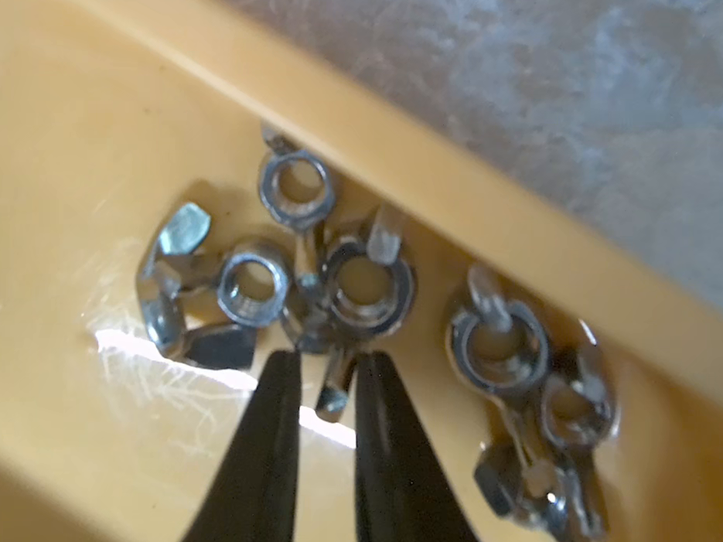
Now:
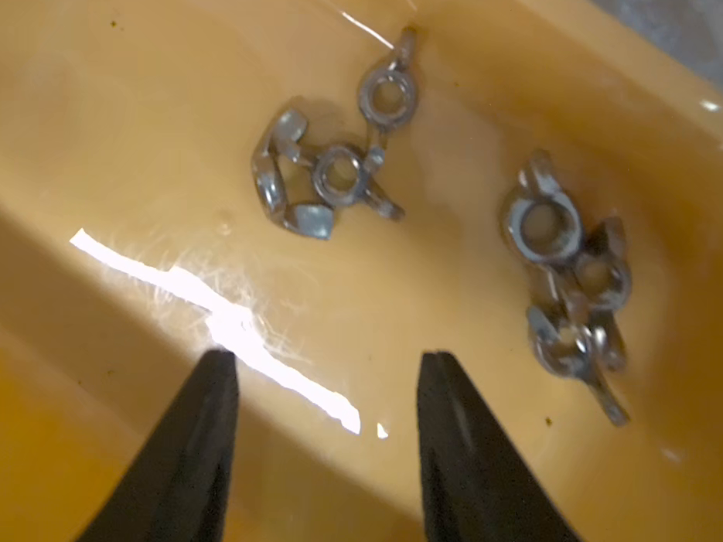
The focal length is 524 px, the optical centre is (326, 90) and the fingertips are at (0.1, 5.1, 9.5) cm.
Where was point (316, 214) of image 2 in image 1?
[223, 340]
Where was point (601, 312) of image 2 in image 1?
[576, 450]
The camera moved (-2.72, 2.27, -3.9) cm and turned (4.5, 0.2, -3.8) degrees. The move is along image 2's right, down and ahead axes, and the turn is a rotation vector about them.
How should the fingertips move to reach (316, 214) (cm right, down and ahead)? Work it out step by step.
Match in image 1: (223, 340)
Lens distortion: small
Corrected for the turn = (223, 340) rotated by (-4.5, -0.2, 3.8) degrees = (198, 385)
Parallax in y = 385 - 214 = 171 px
Pixels from centre = 385 - 90 = 295 px
Depth = (focal length × move down - pixels from centre × move ahead) / parallax = (524 × 2.27 - 295 × (-3.9)) / 171 = (1189.48 - (-1150.5)) / 171 = 2339.98 / 171 = 13.7 cm
Right of the camera ≈ -0.3 cm
Down from the camera ≈ 3.0 cm
Offset = (right, down, depth) - fingertips = (-0.3, 3.0, 13.7) - (0.1, 5.1, 9.5) = (-0.4, -2.1, 4.2) cm
Would the fingertips close on that exact spot? no
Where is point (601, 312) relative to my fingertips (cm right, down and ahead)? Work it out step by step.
Match in image 1: (576, 450)
Lens distortion: small
Corrected for the turn = (576, 450) rotated by (-4.5, -0.2, 3.8) degrees = (562, 531)
Parallax in y = 531 - 312 = 219 px
Pixels from centre = 531 - 90 = 441 px
Depth = (focal length × move down - pixels from centre × move ahead) / parallax = (524 × 2.27 - 441 × (-3.9)) / 219 = (1189.48 - (-1719.9)) / 219 = 2909.38 / 219 = 13.3 cm
Right of the camera ≈ 7.0 cm
Down from the camera ≈ 5.3 cm
Offset = (right, down, depth) - fingertips = (7.0, 5.3, 13.3) - (0.1, 5.1, 9.5) = (6.9, 0.2, 3.8) cm
Would the fingertips close on that exact spot? no
